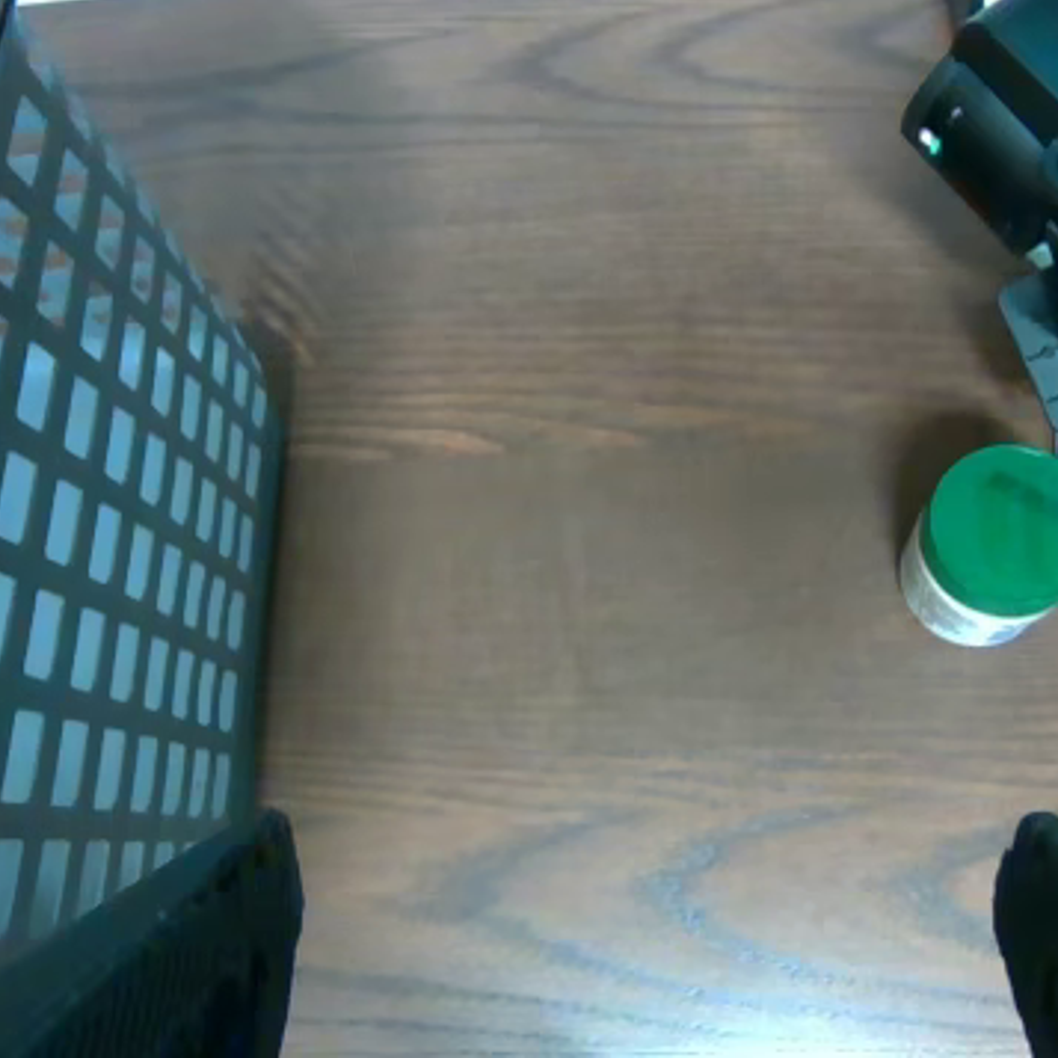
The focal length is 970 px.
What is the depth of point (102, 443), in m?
0.32
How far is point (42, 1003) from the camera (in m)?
0.06
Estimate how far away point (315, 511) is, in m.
0.50
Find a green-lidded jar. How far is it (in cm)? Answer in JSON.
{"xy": [1006, 537], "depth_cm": 36.8}
